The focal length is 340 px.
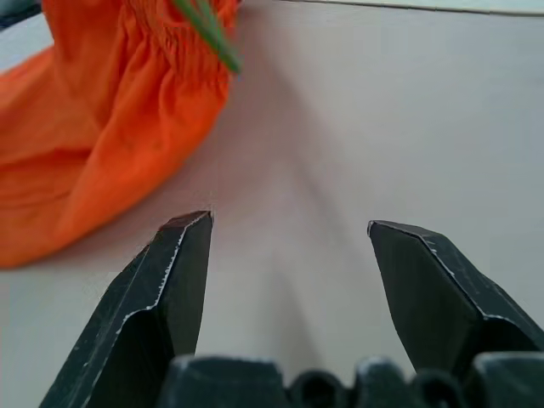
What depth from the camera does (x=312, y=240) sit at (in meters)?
0.158

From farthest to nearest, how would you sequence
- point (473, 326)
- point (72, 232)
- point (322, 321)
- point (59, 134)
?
point (59, 134) > point (72, 232) > point (322, 321) > point (473, 326)

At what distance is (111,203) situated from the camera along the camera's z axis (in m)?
0.178

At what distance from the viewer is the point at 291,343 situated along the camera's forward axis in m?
0.130

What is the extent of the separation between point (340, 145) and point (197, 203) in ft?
0.294

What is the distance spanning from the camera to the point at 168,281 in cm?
6.2

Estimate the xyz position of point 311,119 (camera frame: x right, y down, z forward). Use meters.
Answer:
(0.029, -0.055, 0.219)

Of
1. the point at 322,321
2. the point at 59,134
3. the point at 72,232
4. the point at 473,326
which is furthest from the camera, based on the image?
the point at 59,134

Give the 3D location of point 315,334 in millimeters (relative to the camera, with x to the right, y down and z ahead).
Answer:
(19, 51, 130)

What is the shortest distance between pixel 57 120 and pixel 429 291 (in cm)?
28.9

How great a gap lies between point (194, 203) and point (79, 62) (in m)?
0.153

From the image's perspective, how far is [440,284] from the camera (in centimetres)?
6.6

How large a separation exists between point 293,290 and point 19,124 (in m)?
0.274

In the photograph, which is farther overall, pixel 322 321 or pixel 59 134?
pixel 59 134

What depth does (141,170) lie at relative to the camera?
0.181m

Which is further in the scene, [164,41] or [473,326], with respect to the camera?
[164,41]

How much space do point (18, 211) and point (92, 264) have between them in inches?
3.45

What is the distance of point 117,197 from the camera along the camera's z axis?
0.177 metres

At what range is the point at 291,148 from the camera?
0.674ft

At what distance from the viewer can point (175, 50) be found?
0.643 feet

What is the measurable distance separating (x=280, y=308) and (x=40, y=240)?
0.154m

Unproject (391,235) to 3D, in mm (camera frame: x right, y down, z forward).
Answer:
(33, 8, 89)

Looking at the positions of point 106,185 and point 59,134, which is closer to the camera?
point 106,185
